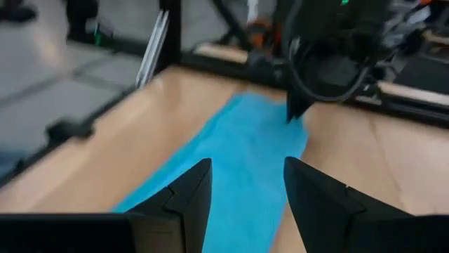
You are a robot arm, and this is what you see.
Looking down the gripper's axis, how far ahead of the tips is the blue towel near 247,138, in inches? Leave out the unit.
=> 8.3
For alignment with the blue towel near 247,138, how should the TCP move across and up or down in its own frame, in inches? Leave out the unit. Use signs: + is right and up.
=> 0.8, -2.9
